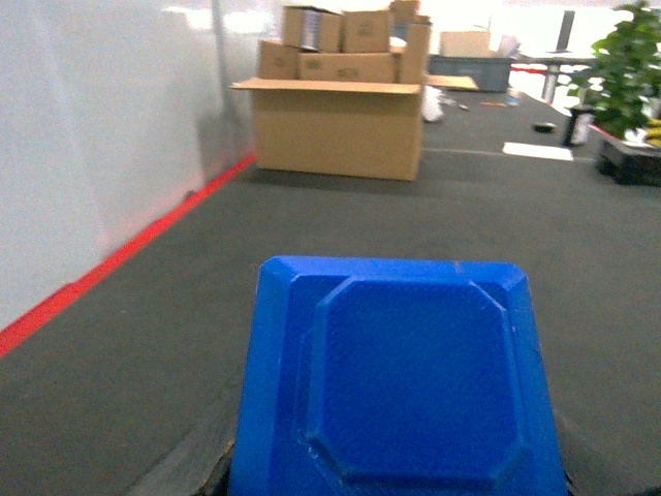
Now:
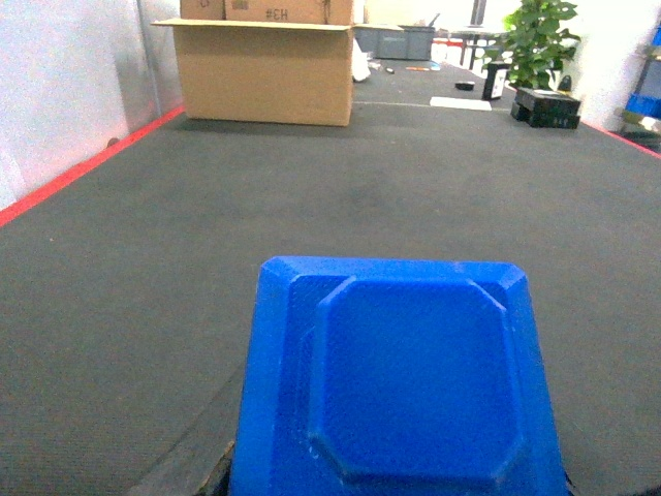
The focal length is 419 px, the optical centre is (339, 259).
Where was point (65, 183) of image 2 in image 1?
[143, 242]
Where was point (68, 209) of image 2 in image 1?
[142, 273]
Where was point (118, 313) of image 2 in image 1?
[171, 405]
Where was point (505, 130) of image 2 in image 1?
[585, 188]
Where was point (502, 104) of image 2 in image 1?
[585, 152]
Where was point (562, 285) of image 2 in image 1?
[639, 412]
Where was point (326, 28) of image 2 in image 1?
[395, 90]
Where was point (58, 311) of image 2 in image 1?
[119, 397]
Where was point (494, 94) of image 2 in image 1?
[576, 140]
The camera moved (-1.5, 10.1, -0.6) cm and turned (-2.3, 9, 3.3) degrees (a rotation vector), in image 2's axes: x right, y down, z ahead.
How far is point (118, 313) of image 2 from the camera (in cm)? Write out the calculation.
Same point in image 1: (171, 405)
Lens distortion: small
Corrected for the turn = (171, 405) rotated by (2.3, -9, -3.3) degrees = (101, 409)
Parallax in y = 409 - 313 = 96 px
Pixels from centre = 409 - 259 = 150 px
Depth = (focal length * move down - pixels from centre * move ahead) / parallax = (419 * 10.1 - 150 * (-0.6)) / 96 = (4231.9 - (-90)) / 96 = 4321.9 / 96 = 45.0 cm
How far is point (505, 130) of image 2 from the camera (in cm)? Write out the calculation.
Same point in image 1: (585, 188)
Lens distortion: small
Corrected for the turn = (585, 188) rotated by (2.3, -9, -3.3) degrees = (500, 165)
Parallax in y = 165 - 130 = 35 px
Pixels from centre = 165 - 259 = -94 px
Depth = (focal length * move down - pixels from centre * move ahead) / parallax = (419 * 10.1 - (-94) * (-0.6)) / 35 = (4231.9 - 56.4) / 35 = 4175.5 / 35 = 119.3 cm
